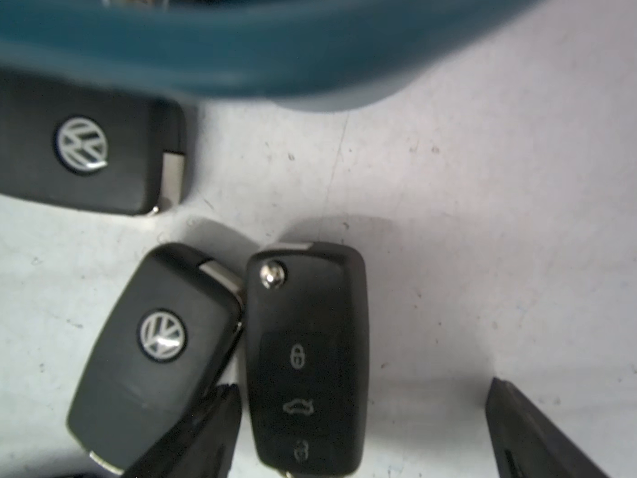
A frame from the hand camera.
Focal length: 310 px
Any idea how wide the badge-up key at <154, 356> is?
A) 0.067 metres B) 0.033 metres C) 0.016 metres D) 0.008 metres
B

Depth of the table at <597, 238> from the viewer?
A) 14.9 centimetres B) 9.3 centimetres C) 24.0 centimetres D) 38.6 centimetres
B

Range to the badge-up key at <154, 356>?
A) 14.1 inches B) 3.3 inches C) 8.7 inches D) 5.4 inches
B

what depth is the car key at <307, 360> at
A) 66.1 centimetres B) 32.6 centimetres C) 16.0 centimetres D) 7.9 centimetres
D

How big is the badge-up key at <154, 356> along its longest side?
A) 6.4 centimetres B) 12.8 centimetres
A

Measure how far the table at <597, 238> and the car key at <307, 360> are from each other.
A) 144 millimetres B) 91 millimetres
B

